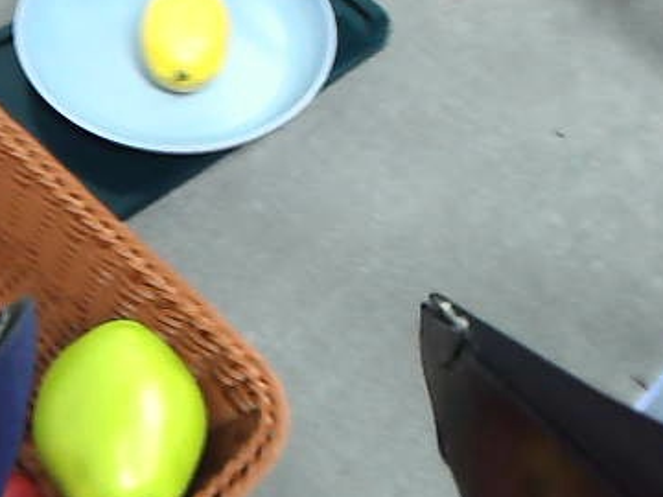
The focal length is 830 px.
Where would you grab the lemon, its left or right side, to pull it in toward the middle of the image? Right.
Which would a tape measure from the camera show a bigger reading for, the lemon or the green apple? The lemon.
